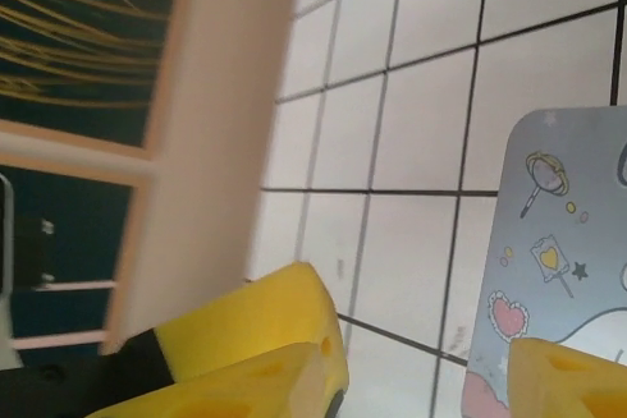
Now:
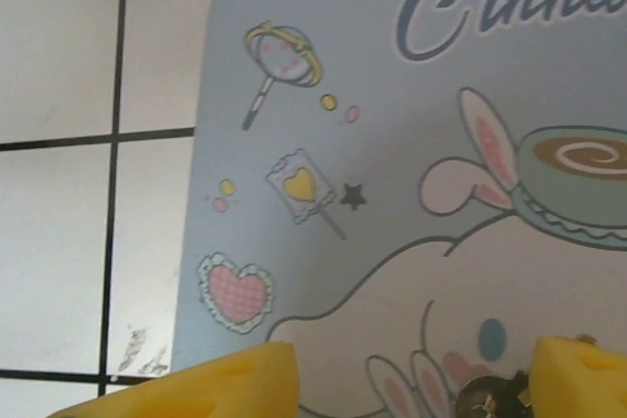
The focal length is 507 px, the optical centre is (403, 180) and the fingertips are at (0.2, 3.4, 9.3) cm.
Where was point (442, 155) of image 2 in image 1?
out of view
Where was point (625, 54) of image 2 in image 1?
out of view
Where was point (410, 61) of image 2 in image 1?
[624, 187]
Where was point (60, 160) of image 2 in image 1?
[427, 204]
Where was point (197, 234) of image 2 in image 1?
[490, 277]
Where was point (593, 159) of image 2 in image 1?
out of view
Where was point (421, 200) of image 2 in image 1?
[622, 281]
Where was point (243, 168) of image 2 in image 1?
[518, 241]
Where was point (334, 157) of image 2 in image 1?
[570, 243]
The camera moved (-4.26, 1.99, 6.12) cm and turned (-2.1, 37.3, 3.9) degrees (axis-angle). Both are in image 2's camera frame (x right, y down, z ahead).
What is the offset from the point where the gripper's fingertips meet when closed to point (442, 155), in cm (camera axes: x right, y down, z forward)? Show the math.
Match in image 1: out of view, so can't triangulate
Depth ≈ 10.4 cm
Right of the camera = (x − centre x) × depth ÷ focal length = (442 − 403) × 10.4 ÷ 507 = 0.8 cm
Down from the camera = (y − centre y) × depth ÷ focal length = (155 − 180) × 10.4 ÷ 507 = -0.5 cm
Offset = (right, down, depth) − fingertips = (0.8, -0.5, 10.4) − (0.2, 3.4, 9.3) = (0.6, -3.9, 1.1) cm
Between the fingers? no
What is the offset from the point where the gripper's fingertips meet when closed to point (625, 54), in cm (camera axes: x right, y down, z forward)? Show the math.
Match in image 1: out of view, so can't triangulate
Depth ≈ 9.7 cm
Right of the camera = (x − centre x) × depth ÷ focal length = (625 − 403) × 9.7 ÷ 507 = 4.2 cm
Down from the camera = (y − centre y) × depth ÷ focal length = (54 − 180) × 9.7 ÷ 507 = -2.4 cm
Offset = (right, down, depth) − fingertips = (4.2, -2.4, 9.7) − (0.2, 3.4, 9.3) = (4.0, -5.8, 0.4) cm
Between the fingers? no
